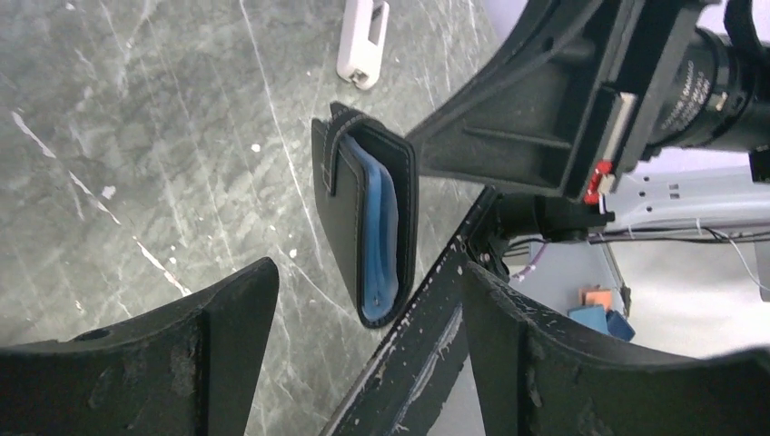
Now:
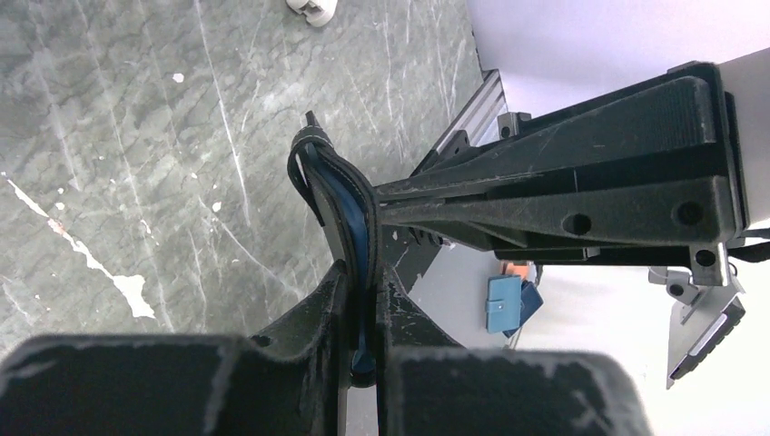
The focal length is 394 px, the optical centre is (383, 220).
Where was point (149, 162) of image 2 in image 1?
[237, 219]
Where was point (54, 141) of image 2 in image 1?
[168, 208]
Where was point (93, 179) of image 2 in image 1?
[196, 236]
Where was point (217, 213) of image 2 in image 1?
[294, 258]
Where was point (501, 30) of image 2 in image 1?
hidden
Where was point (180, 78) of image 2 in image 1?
[257, 148]
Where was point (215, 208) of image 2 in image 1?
[292, 254]
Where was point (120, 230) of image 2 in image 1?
[217, 278]
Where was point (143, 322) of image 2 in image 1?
hidden
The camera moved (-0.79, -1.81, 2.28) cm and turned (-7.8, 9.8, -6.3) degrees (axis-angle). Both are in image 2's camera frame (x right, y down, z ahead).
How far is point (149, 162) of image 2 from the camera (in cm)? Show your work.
Match in image 1: (237, 219)
Lens distortion: small
Without the rotation = (237, 219) rotated by (7.8, -9.8, 6.3) degrees = (156, 141)
Parallax in y = 141 − 162 = -21 px
Pixels from centre = 141 − 220 = -79 px
Depth = (focal length × move down − pixels from centre × move ahead) ÷ parallax = (394 × (-1.81) − (-79) × 2.28) ÷ (-21) = (-713.14 − (-180.12)) ÷ (-21) = -533.02 ÷ (-21) = 25.4 cm
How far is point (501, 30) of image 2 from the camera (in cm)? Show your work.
Match in image 1: hidden, so can't triangulate
Depth by eye ≈ 66.6 cm
